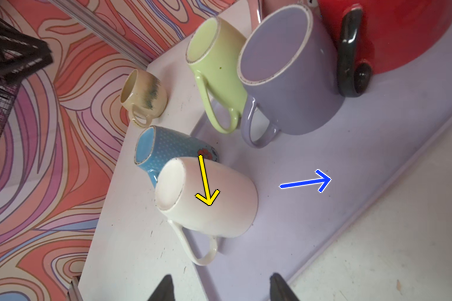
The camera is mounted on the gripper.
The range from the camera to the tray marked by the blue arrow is 193 millimeters.
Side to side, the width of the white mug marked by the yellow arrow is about 115 millimeters.
